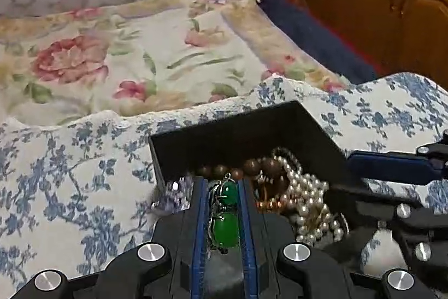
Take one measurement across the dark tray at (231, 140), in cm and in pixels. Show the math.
Physical size ~ 13.8 cm
Edges: (150, 145), (334, 143)
Size in the image = sqrt((334 - 150)**2 + (145 - 143)**2) = 184 px
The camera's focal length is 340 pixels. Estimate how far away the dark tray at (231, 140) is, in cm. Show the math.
Depth = focal length * physical size / size in the image = 340 * 13.8 / 184 = 25.5 cm
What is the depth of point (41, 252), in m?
0.21
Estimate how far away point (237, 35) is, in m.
1.09
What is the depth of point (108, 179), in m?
0.28
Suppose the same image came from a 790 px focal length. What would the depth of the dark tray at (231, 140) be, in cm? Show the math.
Depth = focal length * physical size / size in the image = 790 * 13.8 / 184 = 59.2 cm
